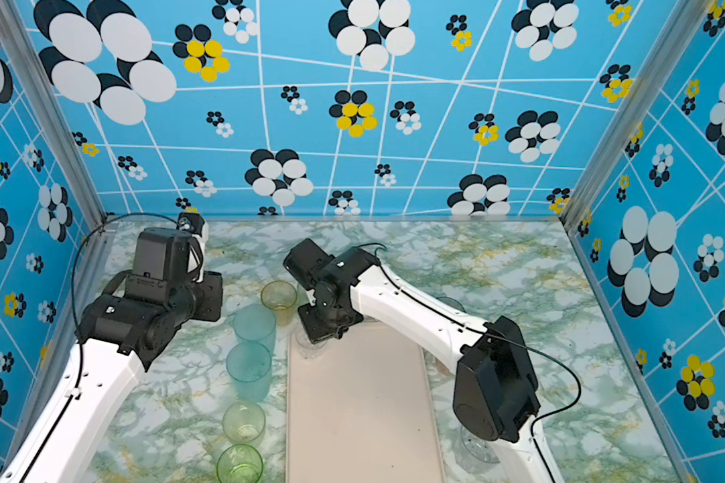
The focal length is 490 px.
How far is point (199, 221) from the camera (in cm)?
67.3
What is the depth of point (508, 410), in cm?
57.5
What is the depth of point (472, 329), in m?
0.580
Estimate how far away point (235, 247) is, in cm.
117.2
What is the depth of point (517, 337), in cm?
57.5
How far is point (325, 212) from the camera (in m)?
1.273
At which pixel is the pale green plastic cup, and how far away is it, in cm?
(242, 422), 89.7 cm
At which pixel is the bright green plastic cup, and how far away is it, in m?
(239, 467), 0.853 m
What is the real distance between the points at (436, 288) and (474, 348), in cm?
54.9
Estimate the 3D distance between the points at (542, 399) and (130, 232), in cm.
97.4
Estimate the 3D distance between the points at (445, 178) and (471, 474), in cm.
66.3
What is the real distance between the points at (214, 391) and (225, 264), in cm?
31.6
